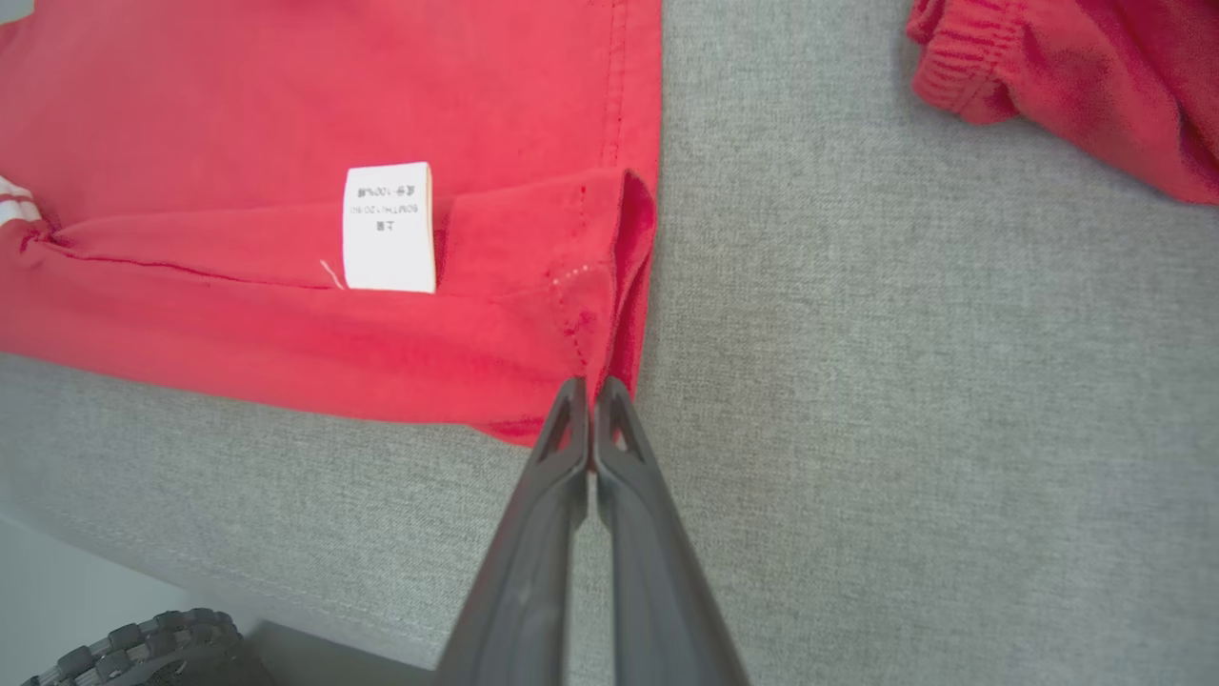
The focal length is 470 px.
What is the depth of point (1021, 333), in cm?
11.4
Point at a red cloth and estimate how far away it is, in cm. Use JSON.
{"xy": [196, 110], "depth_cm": 17.5}
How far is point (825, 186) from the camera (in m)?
0.132
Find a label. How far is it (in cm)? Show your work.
Position in the image: (387, 191)
Edges: (383, 166), (390, 290)
Span in the image = √((390 − 383)² + (290 − 166)²) = 124 px
True span ≈ 3.2 cm
Depth = focal length × true span ÷ span in the image = 470 × 3.2 ÷ 124 = 12.1 cm
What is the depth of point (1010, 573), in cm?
10.8
